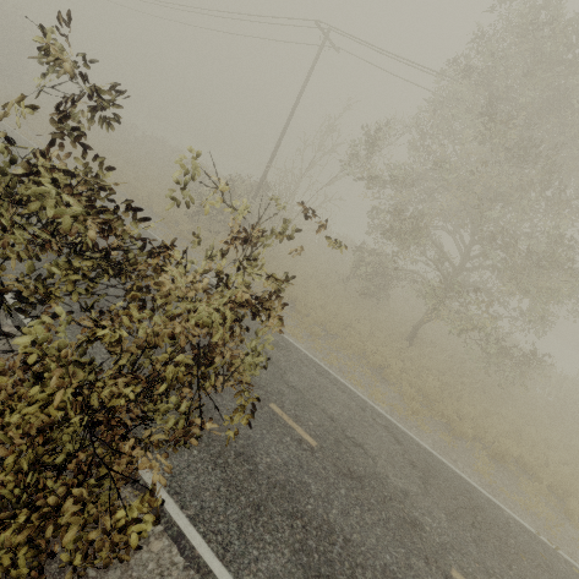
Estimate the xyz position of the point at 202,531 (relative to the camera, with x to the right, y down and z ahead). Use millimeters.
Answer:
(-1395, 3910, 6577)

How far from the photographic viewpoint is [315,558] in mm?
6882

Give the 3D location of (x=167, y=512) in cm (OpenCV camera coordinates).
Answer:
(-200, 364, 666)

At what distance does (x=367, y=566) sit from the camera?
7131 millimetres

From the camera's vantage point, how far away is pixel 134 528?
3.85 meters

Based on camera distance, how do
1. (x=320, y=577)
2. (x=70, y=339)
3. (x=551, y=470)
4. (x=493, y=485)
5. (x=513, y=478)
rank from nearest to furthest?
(x=320, y=577)
(x=70, y=339)
(x=493, y=485)
(x=513, y=478)
(x=551, y=470)

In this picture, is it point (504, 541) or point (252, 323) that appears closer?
point (504, 541)

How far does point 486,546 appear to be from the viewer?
8.75 m

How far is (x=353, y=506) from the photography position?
8203 mm

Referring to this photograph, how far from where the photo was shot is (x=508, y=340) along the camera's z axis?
936 inches

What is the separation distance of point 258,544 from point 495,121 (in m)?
12.6

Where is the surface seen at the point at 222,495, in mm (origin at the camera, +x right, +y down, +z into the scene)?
(-1198, 3685, 7269)

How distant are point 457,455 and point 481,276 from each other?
1042 centimetres

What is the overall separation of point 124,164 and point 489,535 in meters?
28.3

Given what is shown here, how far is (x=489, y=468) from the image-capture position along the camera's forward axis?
12050 millimetres

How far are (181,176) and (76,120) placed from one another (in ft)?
83.1

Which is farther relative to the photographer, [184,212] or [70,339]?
[184,212]

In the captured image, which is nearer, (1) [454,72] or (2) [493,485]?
(2) [493,485]

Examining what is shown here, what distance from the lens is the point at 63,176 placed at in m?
4.24

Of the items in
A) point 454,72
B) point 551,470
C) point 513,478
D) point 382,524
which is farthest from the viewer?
point 454,72

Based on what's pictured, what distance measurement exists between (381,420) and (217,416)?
5.25 m

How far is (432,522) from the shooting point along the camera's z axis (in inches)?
344

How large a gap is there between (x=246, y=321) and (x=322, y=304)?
6.15 metres
